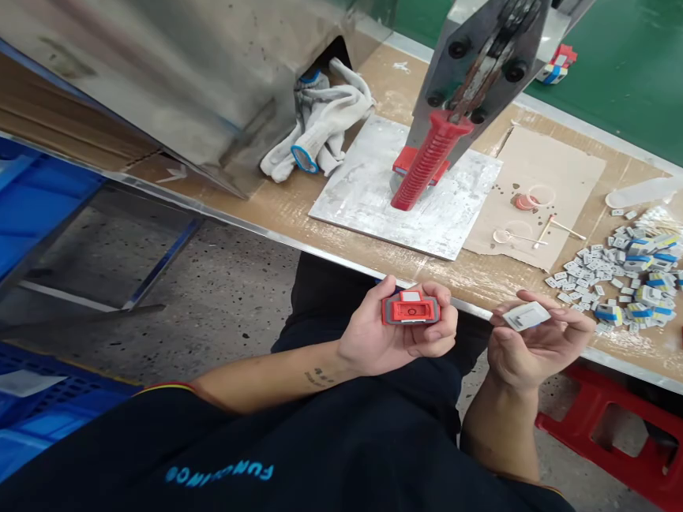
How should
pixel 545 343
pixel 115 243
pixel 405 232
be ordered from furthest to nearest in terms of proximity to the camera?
1. pixel 115 243
2. pixel 405 232
3. pixel 545 343

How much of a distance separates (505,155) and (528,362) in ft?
1.139

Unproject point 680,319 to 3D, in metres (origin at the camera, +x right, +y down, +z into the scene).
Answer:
(0.521, 0.132, 0.284)

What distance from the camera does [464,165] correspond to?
304 millimetres

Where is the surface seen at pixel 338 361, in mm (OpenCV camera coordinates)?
(-1, 126, 224)

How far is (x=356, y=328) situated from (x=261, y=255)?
0.964 metres

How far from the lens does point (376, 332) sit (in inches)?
7.87

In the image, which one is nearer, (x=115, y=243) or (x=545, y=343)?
(x=545, y=343)

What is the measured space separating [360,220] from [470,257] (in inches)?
6.32

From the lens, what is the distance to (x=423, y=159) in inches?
5.72

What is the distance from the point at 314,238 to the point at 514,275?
0.279m

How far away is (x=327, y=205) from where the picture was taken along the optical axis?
0.315m

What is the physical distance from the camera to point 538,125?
31.9 centimetres

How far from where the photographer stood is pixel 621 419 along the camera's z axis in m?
0.952

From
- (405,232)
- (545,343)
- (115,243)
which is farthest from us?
(115,243)

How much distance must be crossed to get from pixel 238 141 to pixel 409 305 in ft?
0.825

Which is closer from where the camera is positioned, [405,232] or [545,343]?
[545,343]

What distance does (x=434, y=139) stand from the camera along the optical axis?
13.1cm

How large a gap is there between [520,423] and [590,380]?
1.152 metres

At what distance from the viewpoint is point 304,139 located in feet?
0.873

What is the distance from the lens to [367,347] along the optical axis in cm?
20.3

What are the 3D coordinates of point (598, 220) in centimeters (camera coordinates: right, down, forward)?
(37.8, -7.0, 29.9)
